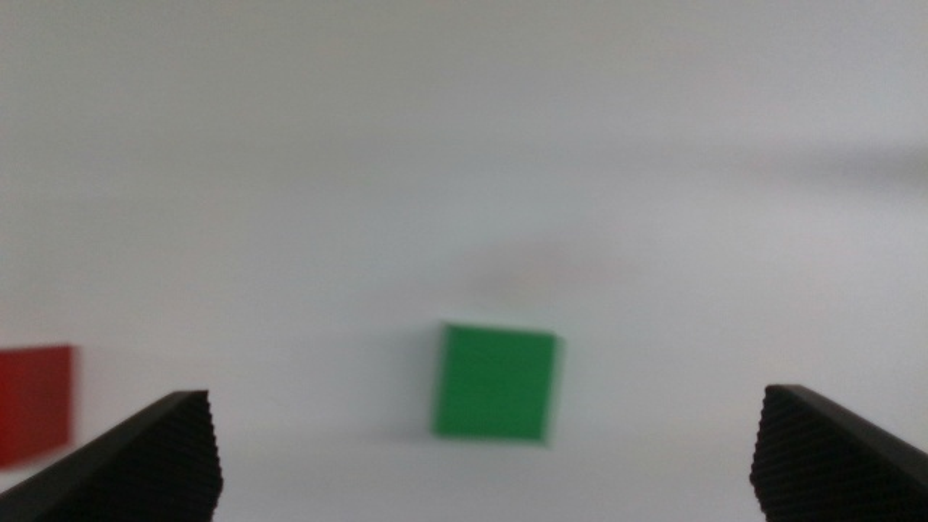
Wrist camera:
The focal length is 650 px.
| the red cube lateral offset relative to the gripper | Left by 192mm. |
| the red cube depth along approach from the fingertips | 150mm. |
